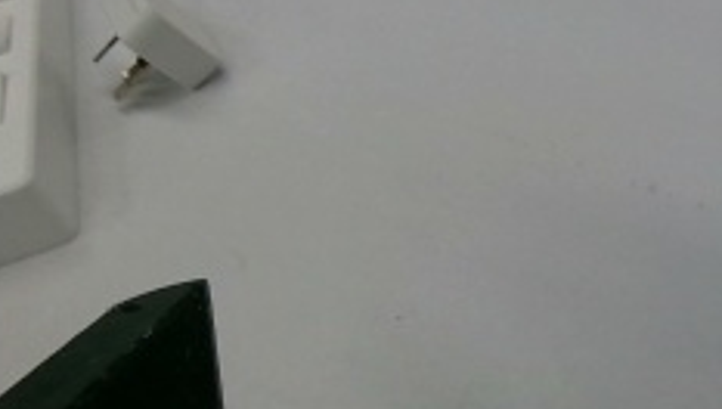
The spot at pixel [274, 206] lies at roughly 21.1 centimetres from the camera.
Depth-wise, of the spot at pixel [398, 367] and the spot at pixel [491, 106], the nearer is the spot at pixel [398, 367].
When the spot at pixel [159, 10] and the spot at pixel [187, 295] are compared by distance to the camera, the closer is the spot at pixel [187, 295].
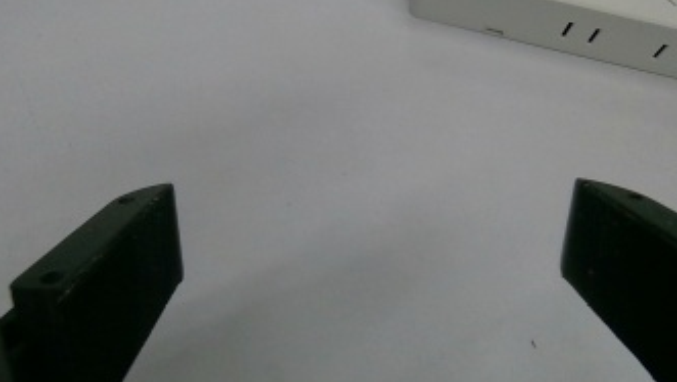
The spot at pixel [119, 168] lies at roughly 13.8 centimetres from the camera.
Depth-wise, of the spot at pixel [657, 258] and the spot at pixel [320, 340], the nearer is the spot at pixel [657, 258].
